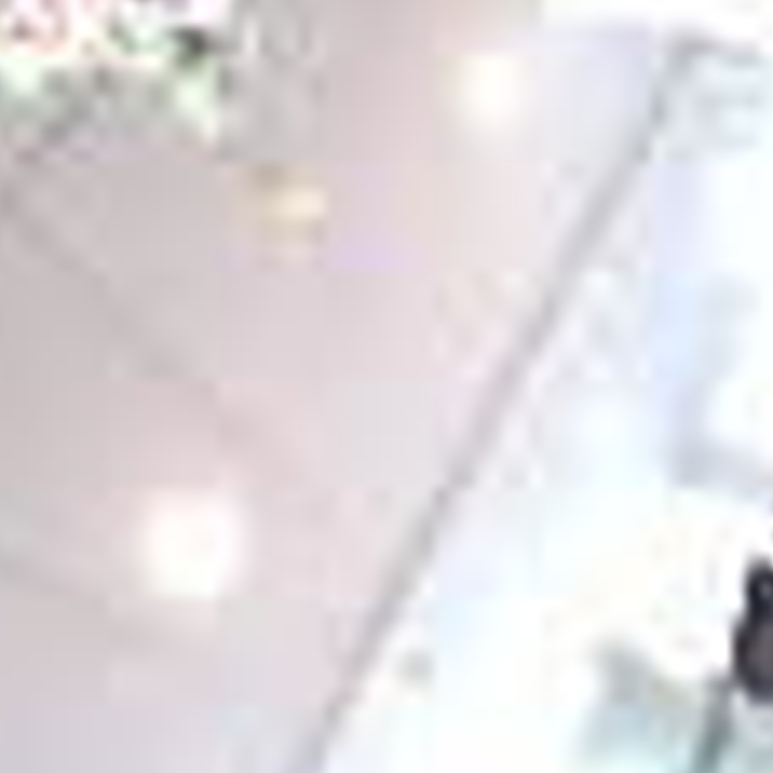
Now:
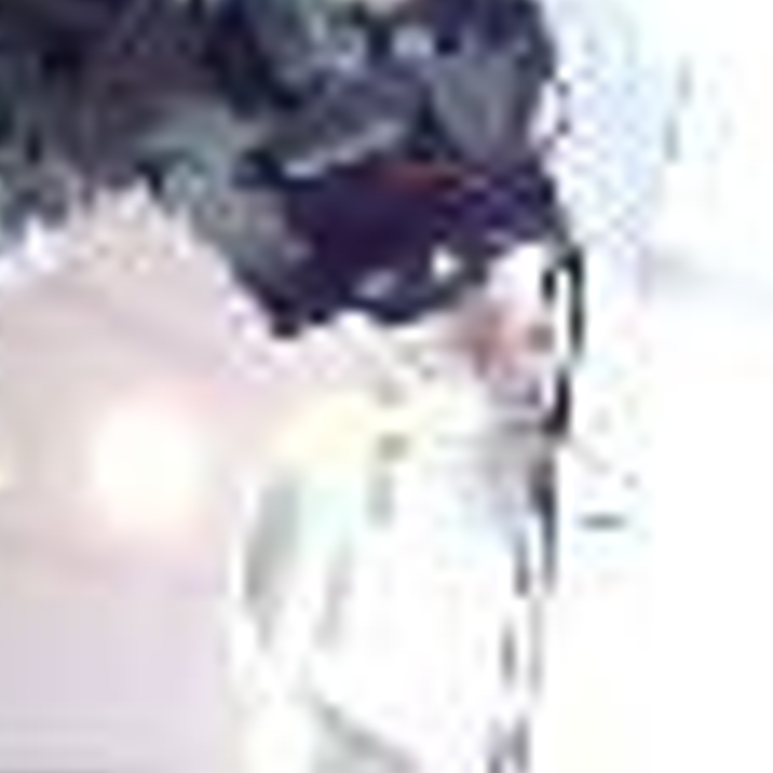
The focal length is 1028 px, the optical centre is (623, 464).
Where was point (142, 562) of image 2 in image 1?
[174, 647]
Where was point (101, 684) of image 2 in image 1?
[107, 754]
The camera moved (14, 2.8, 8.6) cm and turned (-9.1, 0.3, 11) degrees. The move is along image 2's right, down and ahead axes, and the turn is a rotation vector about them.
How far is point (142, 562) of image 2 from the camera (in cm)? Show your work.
Same point in image 1: (174, 647)
Lens distortion: too large to triangulate
Estimated depth ~ 273.0 cm
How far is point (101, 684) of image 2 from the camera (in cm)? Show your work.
Same point in image 1: (107, 754)
Lens distortion: too large to triangulate
Estimated depth ~ 263.9 cm
